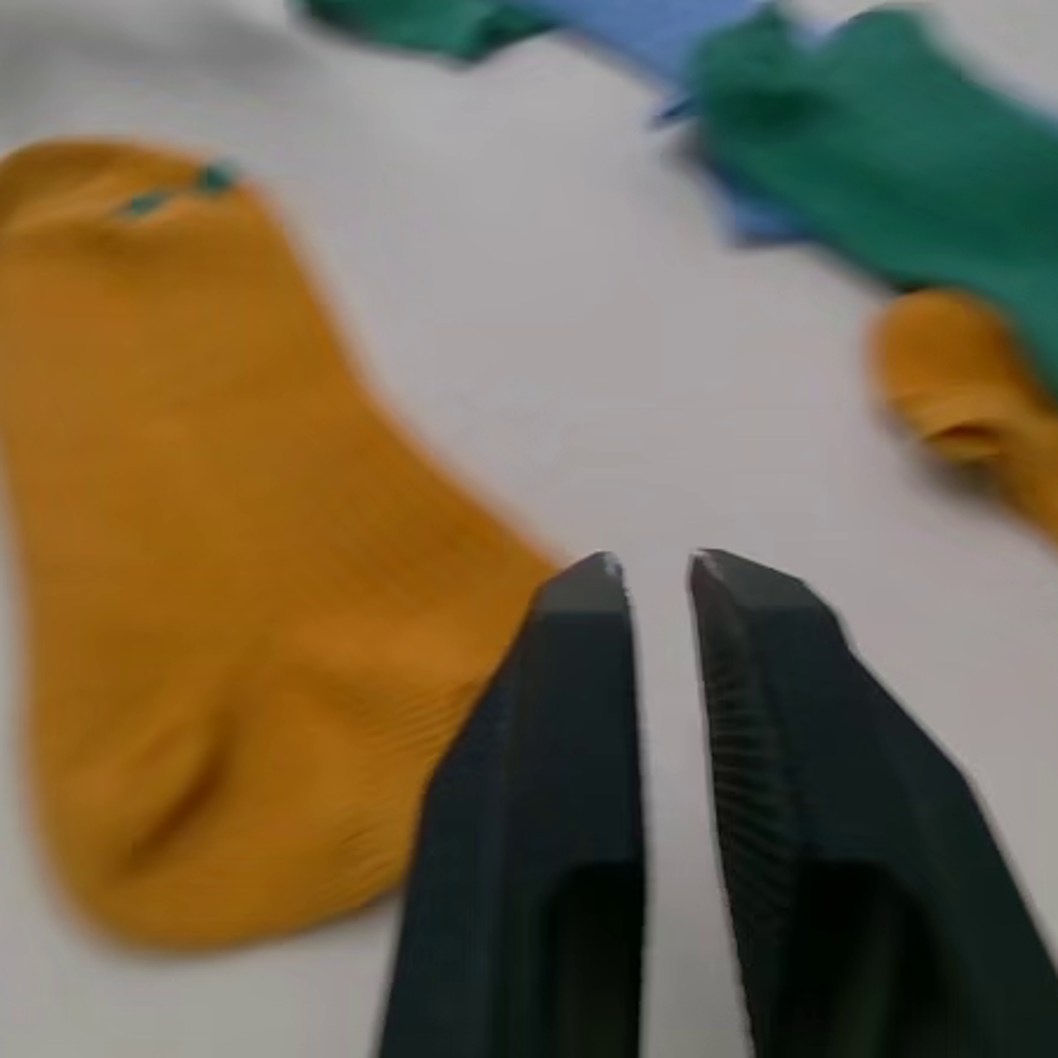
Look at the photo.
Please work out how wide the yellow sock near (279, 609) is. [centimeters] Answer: 8.0 cm
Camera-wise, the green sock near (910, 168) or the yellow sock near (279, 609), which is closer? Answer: The yellow sock
